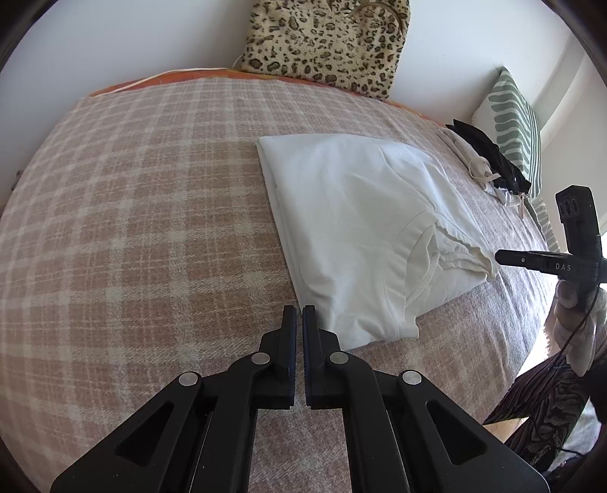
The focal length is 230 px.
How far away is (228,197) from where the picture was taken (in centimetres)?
17.4

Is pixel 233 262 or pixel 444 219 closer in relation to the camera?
pixel 233 262

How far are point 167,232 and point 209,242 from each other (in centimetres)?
3.3

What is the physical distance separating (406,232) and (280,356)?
13.4 cm

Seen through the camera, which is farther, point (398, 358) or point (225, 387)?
point (398, 358)

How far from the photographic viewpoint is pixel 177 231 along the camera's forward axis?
147mm

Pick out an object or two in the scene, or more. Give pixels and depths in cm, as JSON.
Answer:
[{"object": "white garment", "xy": [364, 228], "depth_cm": 16.2}]

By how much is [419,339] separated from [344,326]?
7.8 centimetres

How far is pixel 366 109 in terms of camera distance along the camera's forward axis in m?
0.375

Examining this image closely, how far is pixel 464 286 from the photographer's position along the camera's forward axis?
0.173 meters

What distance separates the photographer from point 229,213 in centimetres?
16.6

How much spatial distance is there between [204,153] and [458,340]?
11.41 inches

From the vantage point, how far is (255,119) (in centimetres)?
24.6

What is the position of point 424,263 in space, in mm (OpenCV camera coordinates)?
(93, 9, 157)

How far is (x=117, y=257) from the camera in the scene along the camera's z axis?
0.123m

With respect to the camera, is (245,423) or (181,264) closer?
(245,423)

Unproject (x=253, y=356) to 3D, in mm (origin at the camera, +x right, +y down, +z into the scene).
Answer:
(-16, 38, 76)

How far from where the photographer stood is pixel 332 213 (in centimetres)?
16.3
